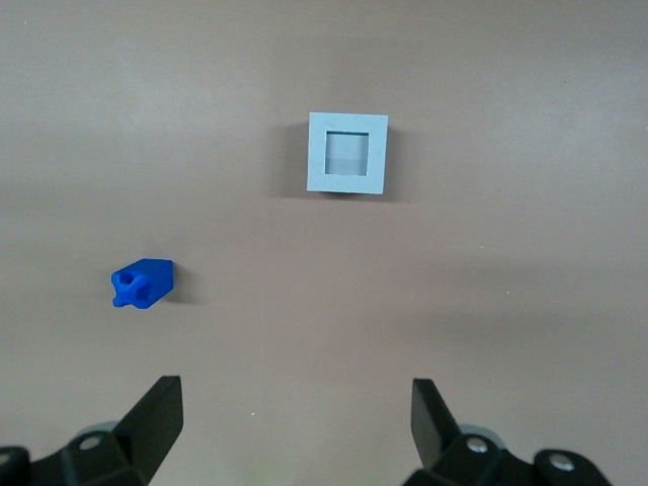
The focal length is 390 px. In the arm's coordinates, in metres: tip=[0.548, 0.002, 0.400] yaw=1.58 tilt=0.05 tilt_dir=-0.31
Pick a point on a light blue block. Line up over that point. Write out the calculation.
Light blue block: at (348, 154)
Going straight down, the gripper lands at: (327, 230)
Error right in the picture: about 0.028 m
Error up in the picture: about 0.101 m
Picture right, in the arm's axes = (cos(yaw), sin(yaw)) = (cos(1.58), sin(1.58)) = (-0.009, 1.000)
Picture up, in the arm's axes = (-sin(yaw), cos(yaw)) = (-1.000, -0.009)
Move = error right * picture right + error up * picture up = 0.028 * (-0.009, 1.000) + 0.101 * (-1.000, -0.009) = (-0.101, 0.027) m
Target = tip + move = (0.548, 0.002) + (-0.101, 0.027) = (0.447, 0.029) m
Distance to move = sqrt((-0.101)^2 + 0.027^2) = 0.105 m
Lined up to begin with (within 0.02 m)? 0.105 >= 0.02, so no
